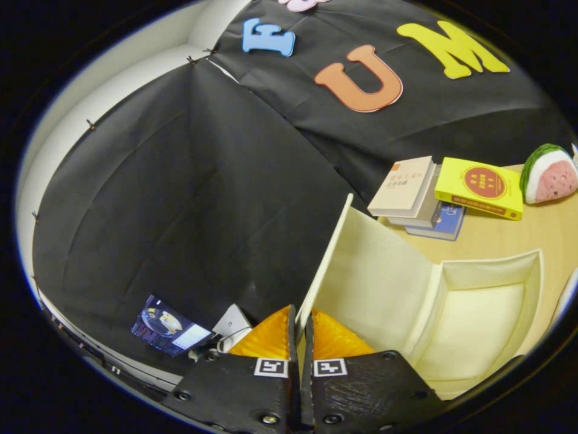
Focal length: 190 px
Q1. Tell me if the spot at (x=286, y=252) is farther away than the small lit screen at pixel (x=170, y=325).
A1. yep

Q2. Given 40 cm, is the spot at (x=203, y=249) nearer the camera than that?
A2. nope

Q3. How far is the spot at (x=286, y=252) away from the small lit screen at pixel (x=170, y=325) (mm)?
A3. 676

